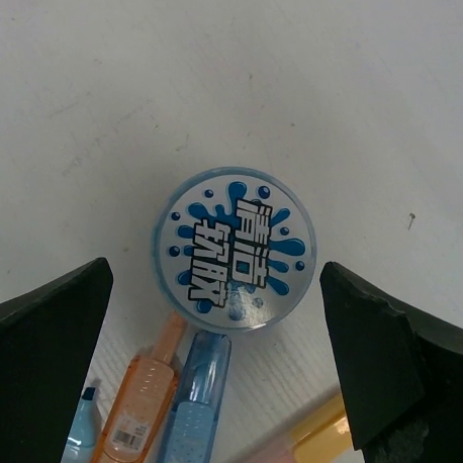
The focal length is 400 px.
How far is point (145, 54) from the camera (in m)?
0.225
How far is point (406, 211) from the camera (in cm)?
23.2
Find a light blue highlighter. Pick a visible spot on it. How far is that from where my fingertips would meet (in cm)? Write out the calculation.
Where the fingertips would meet: pixel (215, 270), depth: about 14.9 cm
Light blue highlighter: pixel (187, 442), depth: about 19.5 cm
Ahead = object depth - fingertip depth = 19.5 - 14.9 = 4.6 cm
Right of the fingertips: about -1.6 cm
Down from the fingertips: about 9.0 cm
Straight-line distance = sqrt(ahead^2 + right^2 + down^2) = sqrt(4.6^2 + (-1.6)^2 + 9.0^2) = 10.2 cm
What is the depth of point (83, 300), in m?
0.124
